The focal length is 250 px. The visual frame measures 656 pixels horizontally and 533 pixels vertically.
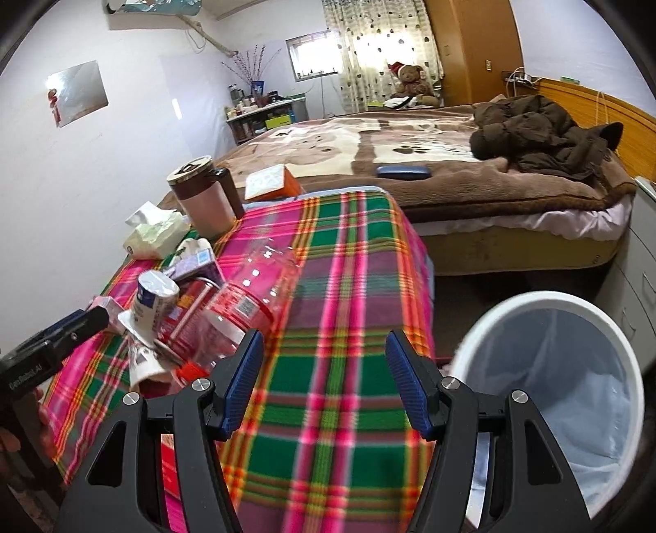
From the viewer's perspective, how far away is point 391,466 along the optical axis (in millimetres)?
123

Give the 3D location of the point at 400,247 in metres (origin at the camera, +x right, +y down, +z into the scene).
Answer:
(0.093, -0.029, 0.287)

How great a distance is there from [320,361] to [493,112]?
0.978 metres

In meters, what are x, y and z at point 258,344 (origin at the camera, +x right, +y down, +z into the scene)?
(-0.029, 0.032, 0.108)

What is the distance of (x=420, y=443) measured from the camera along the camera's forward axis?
0.131m

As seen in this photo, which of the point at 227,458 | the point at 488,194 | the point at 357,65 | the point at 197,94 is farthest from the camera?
the point at 357,65

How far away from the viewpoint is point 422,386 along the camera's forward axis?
0.245 ft

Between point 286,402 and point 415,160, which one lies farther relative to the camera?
point 415,160

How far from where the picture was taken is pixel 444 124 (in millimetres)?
1016

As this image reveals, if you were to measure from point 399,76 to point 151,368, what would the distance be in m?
2.666

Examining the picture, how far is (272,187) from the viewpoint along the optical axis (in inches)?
17.95

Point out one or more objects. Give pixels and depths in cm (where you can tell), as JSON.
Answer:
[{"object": "brown coat", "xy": [541, 127]}, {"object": "bottle", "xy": [246, 295], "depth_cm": 20.1}, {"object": "white bin", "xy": [492, 320], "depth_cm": 18.1}]

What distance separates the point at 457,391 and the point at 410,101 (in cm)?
245.1

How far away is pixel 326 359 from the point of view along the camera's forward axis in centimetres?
19.9

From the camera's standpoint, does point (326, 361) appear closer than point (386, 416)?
No

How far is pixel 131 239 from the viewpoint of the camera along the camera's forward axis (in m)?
0.401

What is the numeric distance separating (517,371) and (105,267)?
165.5cm

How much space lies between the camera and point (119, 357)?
24.2 cm
